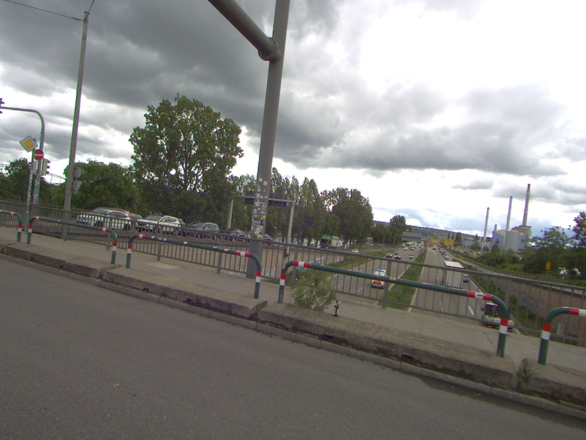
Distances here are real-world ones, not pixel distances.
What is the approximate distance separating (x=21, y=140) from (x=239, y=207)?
5324cm

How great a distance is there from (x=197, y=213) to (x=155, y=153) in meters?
10.6

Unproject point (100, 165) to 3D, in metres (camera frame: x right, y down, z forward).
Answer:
(-21.72, -5.94, 39.66)

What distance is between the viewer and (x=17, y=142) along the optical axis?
12007 mm

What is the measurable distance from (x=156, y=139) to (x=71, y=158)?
32.3 metres

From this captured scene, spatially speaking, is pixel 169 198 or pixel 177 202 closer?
pixel 177 202

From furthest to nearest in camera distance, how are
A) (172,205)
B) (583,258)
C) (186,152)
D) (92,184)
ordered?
(583,258)
(186,152)
(172,205)
(92,184)

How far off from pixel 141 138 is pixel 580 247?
7571cm

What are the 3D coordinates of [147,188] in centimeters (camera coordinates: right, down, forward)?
(-2077, -431, 5058)

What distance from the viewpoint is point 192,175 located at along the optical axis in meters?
51.0

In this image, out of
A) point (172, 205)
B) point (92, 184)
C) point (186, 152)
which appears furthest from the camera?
point (186, 152)

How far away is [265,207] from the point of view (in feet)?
30.2

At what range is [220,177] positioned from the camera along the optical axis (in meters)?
52.3

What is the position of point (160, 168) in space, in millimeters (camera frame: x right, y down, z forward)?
(-17996, -6680, 48072)

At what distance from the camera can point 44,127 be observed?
60.3 ft

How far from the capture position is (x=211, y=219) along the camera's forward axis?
2499 inches

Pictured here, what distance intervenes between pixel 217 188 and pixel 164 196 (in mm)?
9250

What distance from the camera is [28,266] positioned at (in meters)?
7.54

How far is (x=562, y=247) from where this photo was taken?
3258 inches

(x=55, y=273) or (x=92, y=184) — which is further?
(x=92, y=184)

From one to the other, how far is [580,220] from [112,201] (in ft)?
250

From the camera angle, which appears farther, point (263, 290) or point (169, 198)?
point (169, 198)

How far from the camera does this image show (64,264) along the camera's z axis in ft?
23.7
